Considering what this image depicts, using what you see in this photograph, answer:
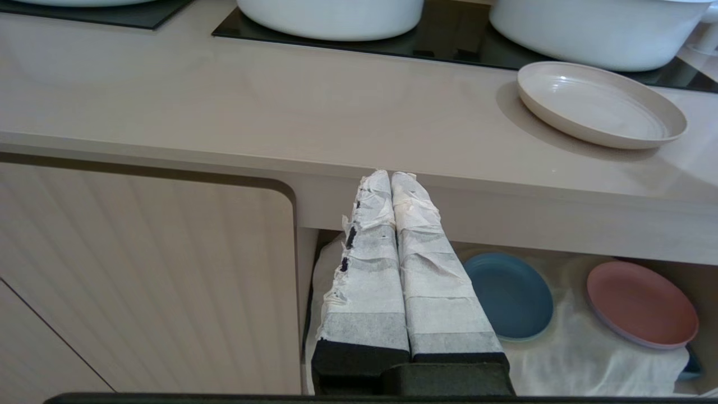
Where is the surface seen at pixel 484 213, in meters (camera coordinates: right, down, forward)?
(0.133, 0.007, 0.390)

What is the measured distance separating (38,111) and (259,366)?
49.1cm

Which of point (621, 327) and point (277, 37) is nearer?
point (277, 37)

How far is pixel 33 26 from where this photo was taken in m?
0.491

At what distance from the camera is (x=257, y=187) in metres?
0.357

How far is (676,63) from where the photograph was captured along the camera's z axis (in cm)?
63.7

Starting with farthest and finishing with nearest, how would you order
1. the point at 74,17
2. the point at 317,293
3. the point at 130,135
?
1. the point at 317,293
2. the point at 74,17
3. the point at 130,135

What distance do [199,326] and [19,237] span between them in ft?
0.811

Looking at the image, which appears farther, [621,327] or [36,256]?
[621,327]

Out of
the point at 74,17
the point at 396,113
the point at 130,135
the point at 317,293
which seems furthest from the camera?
the point at 317,293

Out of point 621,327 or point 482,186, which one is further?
point 621,327

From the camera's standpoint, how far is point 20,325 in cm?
55.6

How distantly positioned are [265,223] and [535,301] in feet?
2.033

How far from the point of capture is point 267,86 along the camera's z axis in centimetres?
43.8

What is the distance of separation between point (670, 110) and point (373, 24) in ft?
1.343

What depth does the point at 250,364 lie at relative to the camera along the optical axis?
639mm

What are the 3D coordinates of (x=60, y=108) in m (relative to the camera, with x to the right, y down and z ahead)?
(-0.302, -0.100, 0.367)

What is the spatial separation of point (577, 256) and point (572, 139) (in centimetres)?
53.7

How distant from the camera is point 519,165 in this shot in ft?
1.234

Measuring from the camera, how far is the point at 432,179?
1.164 ft

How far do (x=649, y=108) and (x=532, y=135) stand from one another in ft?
0.694

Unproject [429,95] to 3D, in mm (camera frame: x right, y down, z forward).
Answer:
(89, -141, 463)

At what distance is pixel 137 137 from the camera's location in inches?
13.55
